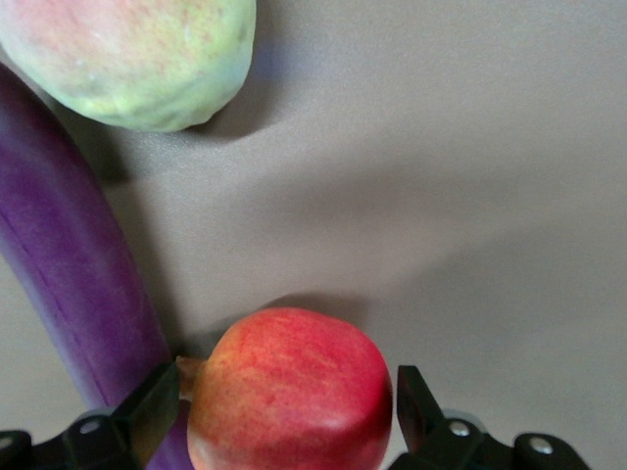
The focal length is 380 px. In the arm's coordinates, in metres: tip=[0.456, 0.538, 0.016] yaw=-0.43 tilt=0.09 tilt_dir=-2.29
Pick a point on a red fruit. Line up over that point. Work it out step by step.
Red fruit: at (294, 392)
Spot straight below the gripper: (290, 374)
Error right in the image ≈ 0.005 m
Error up in the image ≈ 0.019 m (as if seen from straight overhead; perspective puts the point's pixel below the landing spot)
Image right, in the arm's axes = (cos(yaw), sin(yaw)) = (cos(-0.43), sin(-0.43)) = (0.909, -0.417)
Image up, in the arm's axes = (-sin(yaw), cos(yaw)) = (0.417, 0.909)
Move = error right × image right + error up × image up = 0.005 × (0.909, -0.417) + 0.019 × (0.417, 0.909) = (0.012, 0.015) m
Target = tip + move = (0.456, 0.538) + (0.012, 0.015) = (0.468, 0.553) m
Length of the move = √(0.012² + 0.015²) = 0.019 m
Lined up before the move (within 0.02 m)? 0.019 < 0.02, so yes
